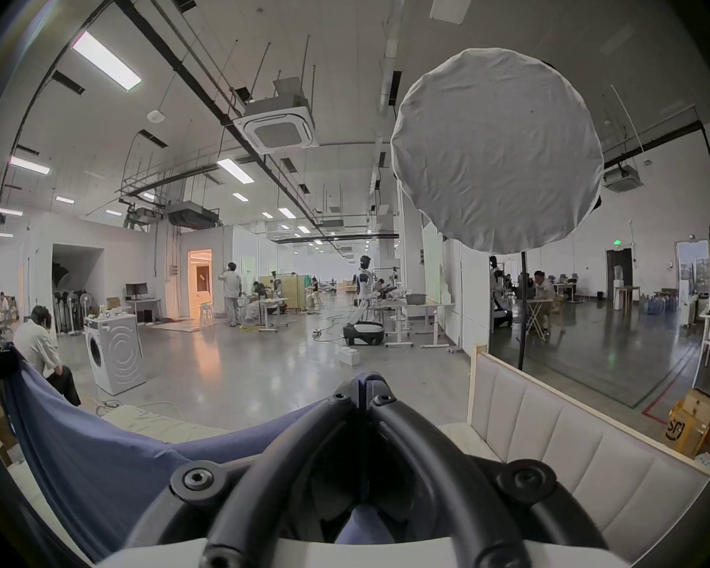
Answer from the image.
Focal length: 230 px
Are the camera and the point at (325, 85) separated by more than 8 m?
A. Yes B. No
B. No
